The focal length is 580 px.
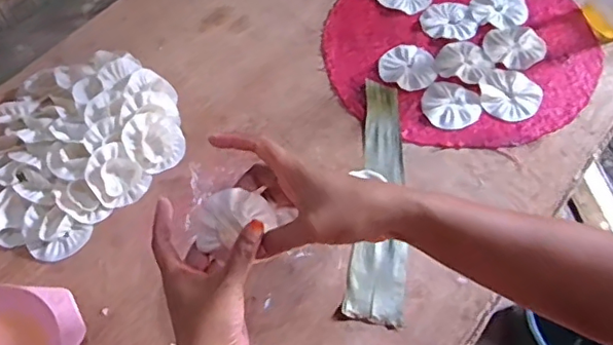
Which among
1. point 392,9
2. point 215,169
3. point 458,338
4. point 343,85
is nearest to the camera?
point 458,338

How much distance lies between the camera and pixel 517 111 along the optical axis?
73.8 centimetres

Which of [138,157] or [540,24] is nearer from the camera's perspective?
[138,157]

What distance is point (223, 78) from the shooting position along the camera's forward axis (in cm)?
76.2

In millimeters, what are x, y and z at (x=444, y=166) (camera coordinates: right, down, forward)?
(161, -7, 695)

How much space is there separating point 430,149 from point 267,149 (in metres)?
0.30

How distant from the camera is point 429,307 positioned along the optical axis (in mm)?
606

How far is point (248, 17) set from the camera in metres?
0.83

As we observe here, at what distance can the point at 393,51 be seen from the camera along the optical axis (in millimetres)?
791

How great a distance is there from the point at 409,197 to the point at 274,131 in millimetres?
288

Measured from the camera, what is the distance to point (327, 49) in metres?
0.79

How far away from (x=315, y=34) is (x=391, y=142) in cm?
20.3

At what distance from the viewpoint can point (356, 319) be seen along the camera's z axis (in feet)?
1.95

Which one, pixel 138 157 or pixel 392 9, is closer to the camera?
pixel 138 157

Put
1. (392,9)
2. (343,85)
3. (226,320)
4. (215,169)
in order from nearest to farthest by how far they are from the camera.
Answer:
(226,320), (215,169), (343,85), (392,9)

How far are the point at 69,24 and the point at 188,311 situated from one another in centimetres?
67.7

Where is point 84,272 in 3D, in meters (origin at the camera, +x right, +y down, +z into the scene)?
(-0.237, 0.107, 0.605)

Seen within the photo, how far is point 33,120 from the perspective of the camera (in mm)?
683

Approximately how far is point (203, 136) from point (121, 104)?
0.350 feet

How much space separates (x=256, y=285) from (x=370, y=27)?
41.0 centimetres

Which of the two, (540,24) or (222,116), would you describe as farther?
(540,24)

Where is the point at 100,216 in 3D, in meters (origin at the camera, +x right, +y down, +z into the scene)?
(-0.237, 0.050, 0.650)

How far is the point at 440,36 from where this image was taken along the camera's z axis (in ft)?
2.64
